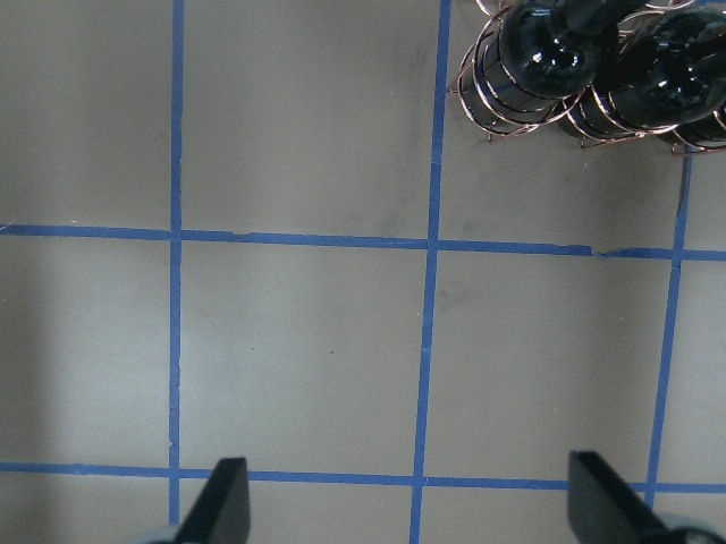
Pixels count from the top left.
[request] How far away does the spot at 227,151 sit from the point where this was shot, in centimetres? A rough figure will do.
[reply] 49cm
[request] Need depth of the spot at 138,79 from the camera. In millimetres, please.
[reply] 481mm
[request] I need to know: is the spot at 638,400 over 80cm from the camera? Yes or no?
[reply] No
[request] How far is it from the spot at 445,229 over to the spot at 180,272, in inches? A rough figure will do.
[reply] 10in
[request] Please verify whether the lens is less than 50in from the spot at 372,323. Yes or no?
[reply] Yes
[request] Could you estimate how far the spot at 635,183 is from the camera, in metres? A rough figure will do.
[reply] 0.50m
